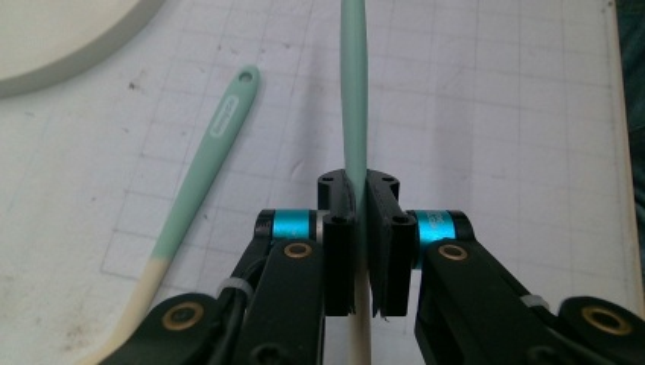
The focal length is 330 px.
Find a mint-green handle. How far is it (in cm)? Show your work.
Location: (236, 102)
Endpoints: (159, 257), (254, 67)
Size in pixels = sqrt((254 - 159)**2 + (257 - 67)**2) = 212 px
Physical size ~ 10.6 cm
Distance = focal length * physical size / size in pixels = 330 * 10.6 / 212 = 16.5 cm
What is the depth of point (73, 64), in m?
0.18
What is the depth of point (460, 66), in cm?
17.9
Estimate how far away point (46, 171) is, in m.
0.17
